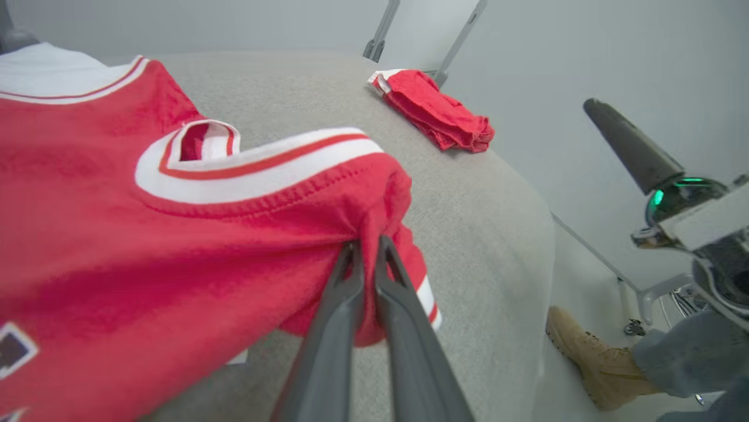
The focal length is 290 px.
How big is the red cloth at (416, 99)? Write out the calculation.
Physical size ≈ 20.2 cm
Opposite edges: (377, 72), (486, 149)
Size in pixels = √((486 - 377)² + (149 - 72)²) = 133 px
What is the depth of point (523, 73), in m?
0.934
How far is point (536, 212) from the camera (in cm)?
40.3
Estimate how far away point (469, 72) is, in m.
1.040
